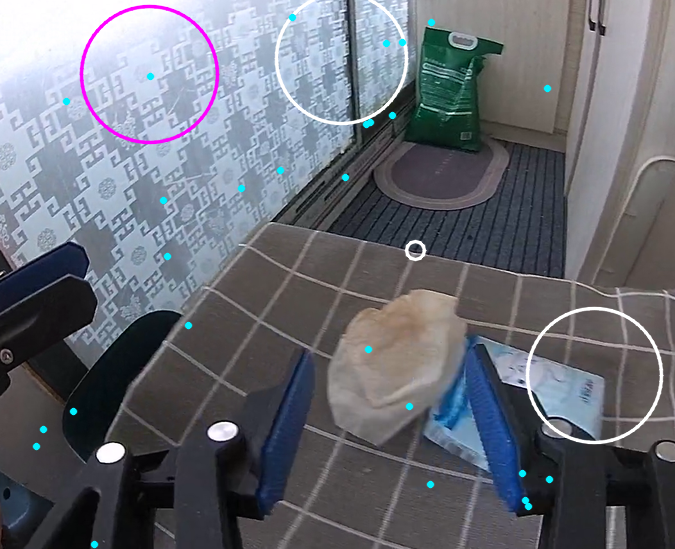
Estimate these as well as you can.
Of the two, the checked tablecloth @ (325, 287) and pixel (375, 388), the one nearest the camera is pixel (375, 388).
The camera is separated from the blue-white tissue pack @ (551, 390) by 15cm.
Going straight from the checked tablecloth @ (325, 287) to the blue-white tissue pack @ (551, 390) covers 13cm.
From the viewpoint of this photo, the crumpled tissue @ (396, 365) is 17cm away.
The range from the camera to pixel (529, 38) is 99cm.
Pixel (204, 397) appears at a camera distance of 17cm.
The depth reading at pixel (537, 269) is 82cm.
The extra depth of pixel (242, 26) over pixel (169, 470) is 49cm.
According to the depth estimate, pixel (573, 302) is 19cm from the camera.
